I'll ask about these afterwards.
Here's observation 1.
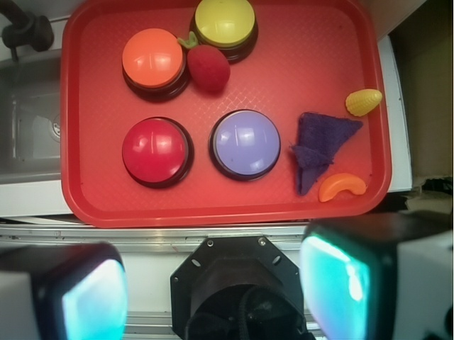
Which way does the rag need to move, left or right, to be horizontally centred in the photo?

left

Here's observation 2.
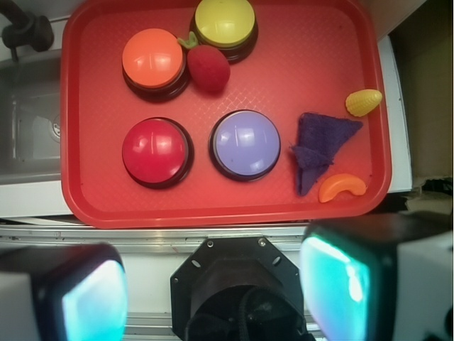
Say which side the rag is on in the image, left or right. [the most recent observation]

right

